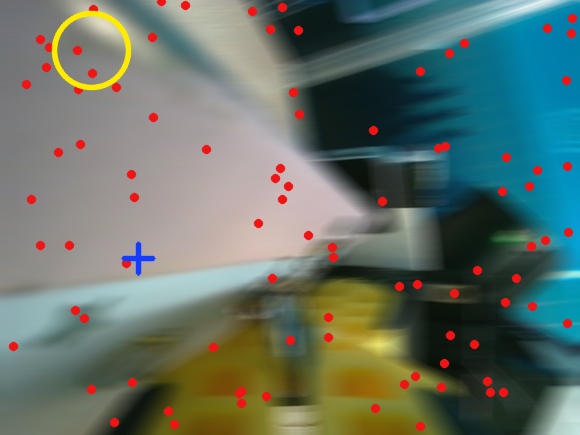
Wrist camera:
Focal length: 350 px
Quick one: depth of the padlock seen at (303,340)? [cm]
8.0
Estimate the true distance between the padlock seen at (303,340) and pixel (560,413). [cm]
24.6
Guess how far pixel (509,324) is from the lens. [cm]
23.2
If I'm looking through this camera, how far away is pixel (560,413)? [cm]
22.6
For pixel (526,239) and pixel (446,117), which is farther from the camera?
pixel (446,117)
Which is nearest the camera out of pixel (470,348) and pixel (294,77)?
pixel (470,348)
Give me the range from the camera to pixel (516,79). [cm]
65.3
